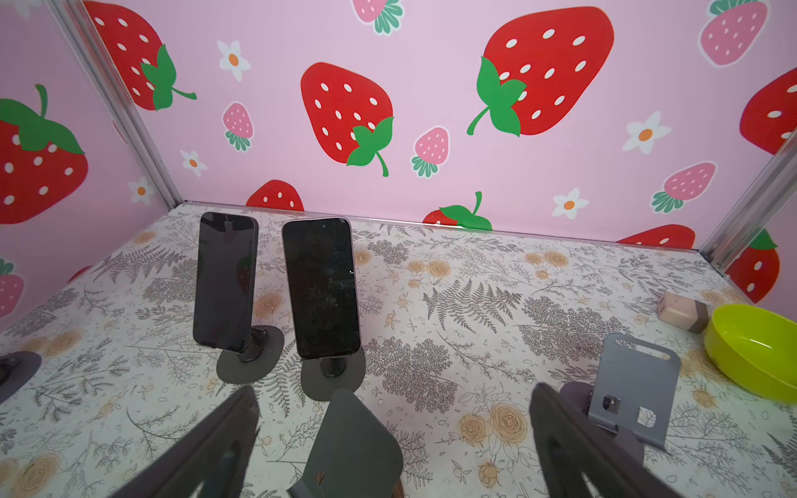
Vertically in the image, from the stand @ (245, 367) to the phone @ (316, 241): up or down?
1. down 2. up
2
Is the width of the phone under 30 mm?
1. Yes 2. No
2
